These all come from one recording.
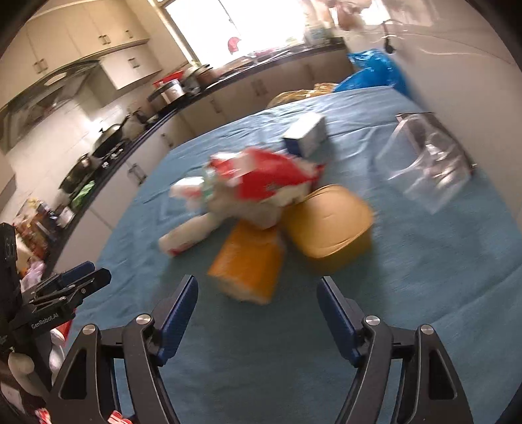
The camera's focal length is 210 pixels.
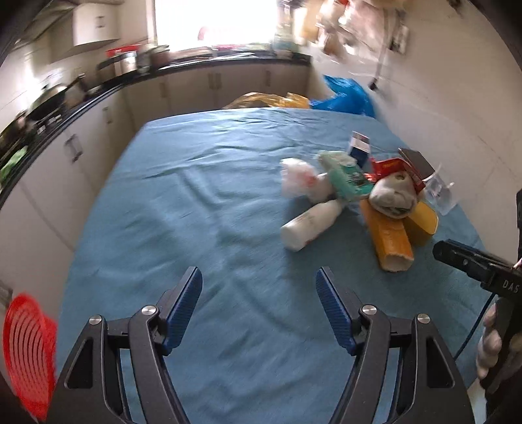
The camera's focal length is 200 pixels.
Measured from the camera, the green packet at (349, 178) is 0.210m away.
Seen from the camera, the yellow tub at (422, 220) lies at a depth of 0.203m.
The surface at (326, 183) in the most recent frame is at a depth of 0.231m.
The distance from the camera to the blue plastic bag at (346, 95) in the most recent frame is 0.695m.
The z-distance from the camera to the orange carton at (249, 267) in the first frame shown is 0.159m.
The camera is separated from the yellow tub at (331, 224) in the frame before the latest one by 0.151m.
